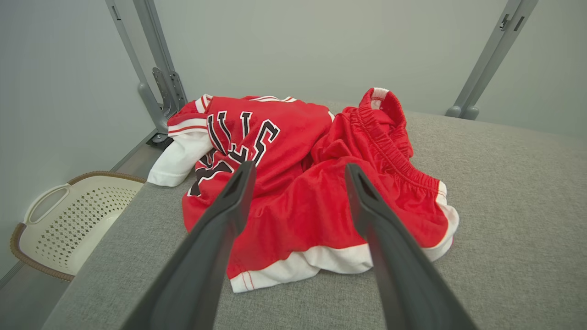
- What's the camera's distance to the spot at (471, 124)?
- 15.4 inches
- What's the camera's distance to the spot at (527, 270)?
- 7.9 inches
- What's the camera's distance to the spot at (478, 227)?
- 9.1 inches
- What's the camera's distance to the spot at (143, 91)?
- 27.8 inches
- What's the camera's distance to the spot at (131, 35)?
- 24.9 inches
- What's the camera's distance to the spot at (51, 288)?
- 19.7 inches
